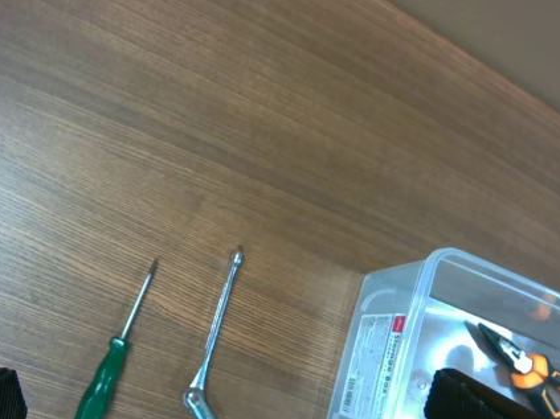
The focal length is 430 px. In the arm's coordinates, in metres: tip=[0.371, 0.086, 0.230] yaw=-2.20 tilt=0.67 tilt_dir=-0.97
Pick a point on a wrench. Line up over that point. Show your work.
Wrench: pixel (193, 395)
Where the gripper would land: (144, 331)
Offset right in the image ≈ 0.038 m
Offset up in the image ≈ -0.048 m
Image right, in the arm's axes = (cos(yaw), sin(yaw)) = (cos(-2.20), sin(-2.20)) = (-0.589, -0.808)
Image up, in the arm's axes = (-sin(yaw), cos(yaw)) = (0.808, -0.589)
Move = offset right × image right + offset up × image up = 0.038 × (-0.589, -0.808) + (-0.048) × (0.808, -0.589) = (-0.061, -0.002) m
New position = tip + move = (0.371, 0.086) + (-0.061, -0.002) = (0.310, 0.084) m
Length of the move = √((-0.061)² + (-0.002)²) = 0.061 m
Lined up before moving (within 0.02 m)? 0.061 ≥ 0.02, so no
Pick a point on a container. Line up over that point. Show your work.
Container: pixel (446, 303)
Where the gripper would land: (144, 331)
Offset right in the image ≈ 0.276 m
Offset up in the image ≈ 0.025 m
Image right, in the arm's axes = (cos(yaw), sin(yaw)) = (cos(-2.20), sin(-2.20)) = (-0.589, -0.808)
Image up, in the arm's axes = (-sin(yaw), cos(yaw)) = (0.808, -0.589)
Move = offset right × image right + offset up × image up = 0.276 × (-0.589, -0.808) + 0.025 × (0.808, -0.589) = (-0.142, -0.238) m
New position = tip + move = (0.371, 0.086) + (-0.142, -0.238) = (0.229, -0.152) m
Length of the move = √((-0.142)² + (-0.238)²) = 0.277 m
Lined up before moving (within 0.02 m)? 0.277 ≥ 0.02, so no
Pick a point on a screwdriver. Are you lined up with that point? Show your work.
Screwdriver: pixel (93, 406)
Where the gripper would land: (144, 331)
Offset right in the image ≈ -0.035 m
Offset up in the image ≈ -0.051 m
Image right, in the arm's axes = (cos(yaw), sin(yaw)) = (cos(-2.20), sin(-2.20)) = (-0.589, -0.808)
Image up, in the arm's axes = (-sin(yaw), cos(yaw)) = (0.808, -0.589)
Move = offset right × image right + offset up × image up = -0.035 × (-0.589, -0.808) + (-0.051) × (0.808, -0.589) = (-0.021, 0.058) m
New position = tip + move = (0.371, 0.086) + (-0.021, 0.058) = (0.350, 0.144) m
Length of the move = √((-0.021)² + 0.058²) = 0.062 m
Lined up (within 0.02 m)? 0.062 ≥ 0.02, so no
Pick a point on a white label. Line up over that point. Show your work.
White label: pixel (381, 327)
Where the gripper would land: (144, 331)
Offset right in the image ≈ 0.169 m
Offset up in the image ≈ 0.006 m
Image right, in the arm's axes = (cos(yaw), sin(yaw)) = (cos(-2.20), sin(-2.20)) = (-0.589, -0.808)
Image up, in the arm's axes = (-sin(yaw), cos(yaw)) = (0.808, -0.589)
Move = offset right × image right + offset up × image up = 0.169 × (-0.589, -0.808) + 0.006 × (0.808, -0.589) = (-0.095, -0.140) m
New position = tip + move = (0.371, 0.086) + (-0.095, -0.140) = (0.276, -0.054) m
Length of the move = √((-0.095)² + (-0.140)²) = 0.169 m
Lined up before moving (within 0.02 m)? 0.169 ≥ 0.02, so no
